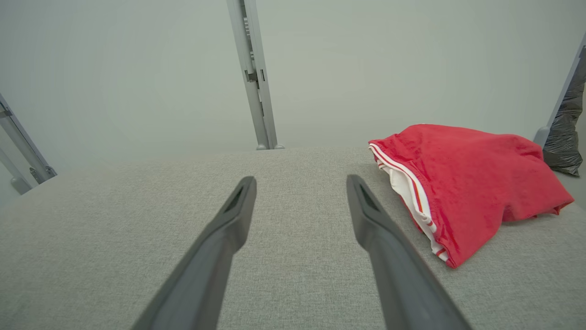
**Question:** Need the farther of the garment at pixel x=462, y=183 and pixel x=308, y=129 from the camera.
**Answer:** I'd go with pixel x=308, y=129.

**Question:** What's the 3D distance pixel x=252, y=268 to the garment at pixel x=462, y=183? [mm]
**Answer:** That's roughly 266 millimetres.

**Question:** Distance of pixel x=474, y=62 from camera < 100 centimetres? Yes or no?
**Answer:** Yes.

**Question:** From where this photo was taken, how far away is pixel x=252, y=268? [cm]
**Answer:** Around 25.1 centimetres.

